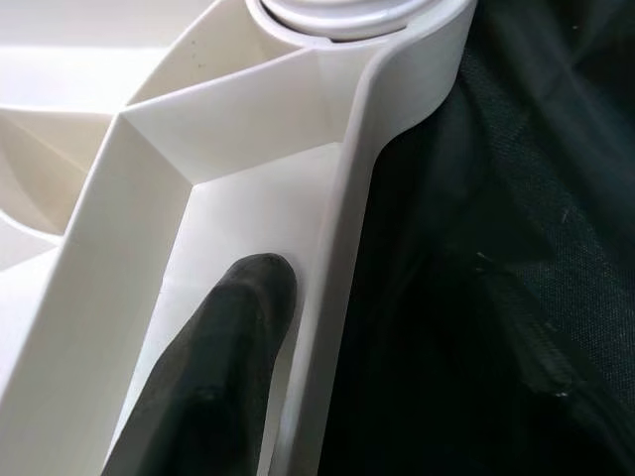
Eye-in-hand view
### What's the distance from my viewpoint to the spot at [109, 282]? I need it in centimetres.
10.5 cm.

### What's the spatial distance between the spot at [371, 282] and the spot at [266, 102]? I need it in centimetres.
I get 5.8 cm.

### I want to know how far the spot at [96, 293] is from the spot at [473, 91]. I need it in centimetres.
Around 12.6 cm, point to point.

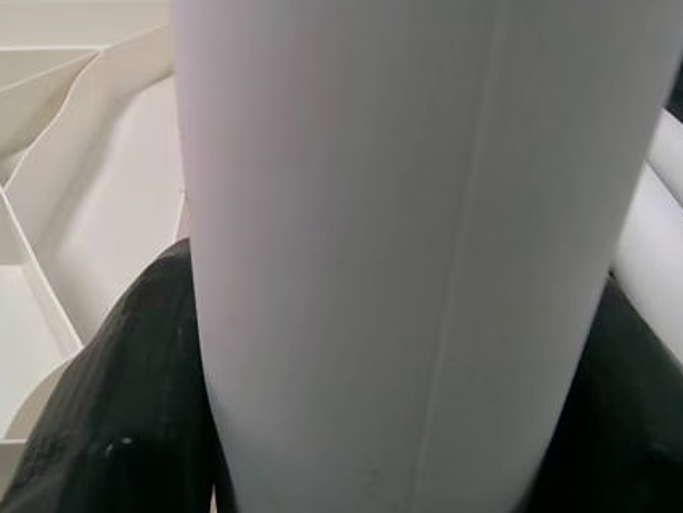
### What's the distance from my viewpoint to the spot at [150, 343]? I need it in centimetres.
6.2 cm.

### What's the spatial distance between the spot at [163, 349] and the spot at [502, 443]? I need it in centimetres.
I get 3.1 cm.

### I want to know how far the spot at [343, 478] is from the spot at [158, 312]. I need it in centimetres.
Around 2.4 cm, point to point.

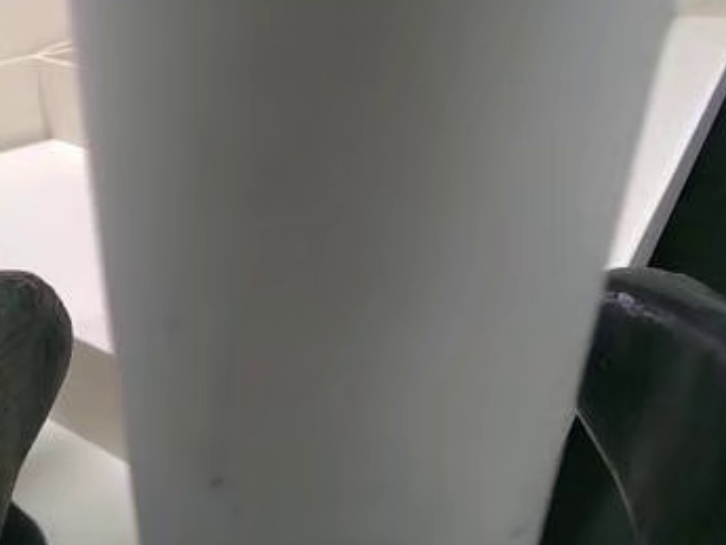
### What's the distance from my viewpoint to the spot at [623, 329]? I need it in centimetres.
8.7 cm.

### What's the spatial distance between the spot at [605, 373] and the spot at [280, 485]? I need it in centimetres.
I get 3.9 cm.

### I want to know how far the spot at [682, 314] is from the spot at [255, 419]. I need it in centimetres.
Around 4.5 cm, point to point.

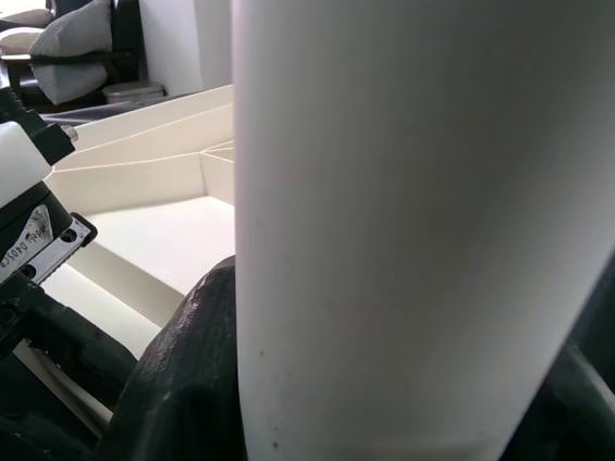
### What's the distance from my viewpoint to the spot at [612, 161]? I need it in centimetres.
4.6 cm.

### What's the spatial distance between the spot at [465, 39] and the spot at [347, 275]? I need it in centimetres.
I get 2.8 cm.

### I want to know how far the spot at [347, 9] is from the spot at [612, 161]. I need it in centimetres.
Around 3.2 cm, point to point.

